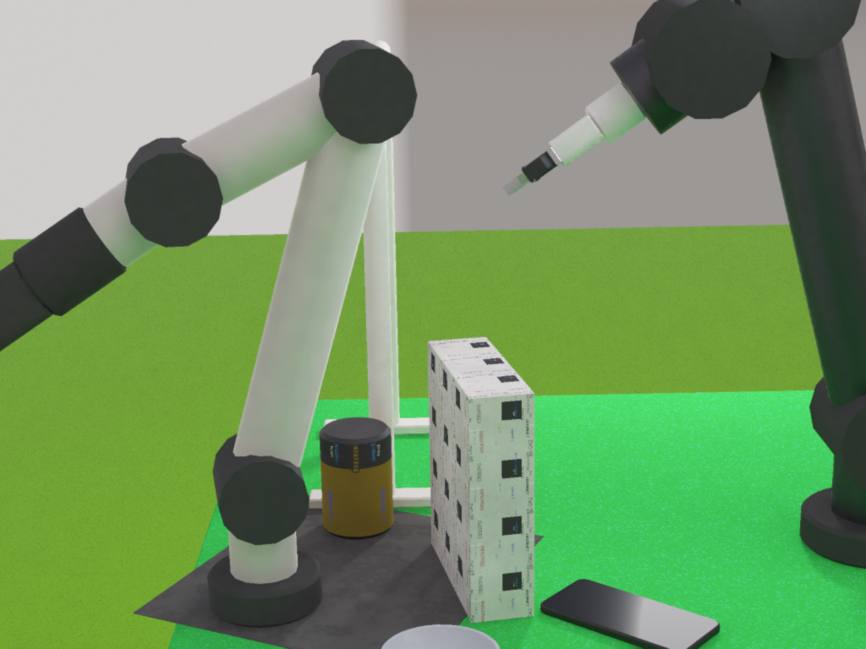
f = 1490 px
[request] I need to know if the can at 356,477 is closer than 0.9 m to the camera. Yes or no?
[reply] no
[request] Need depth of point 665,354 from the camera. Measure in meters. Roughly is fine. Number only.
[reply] 4.3
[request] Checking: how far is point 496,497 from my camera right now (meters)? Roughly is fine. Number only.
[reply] 1.3
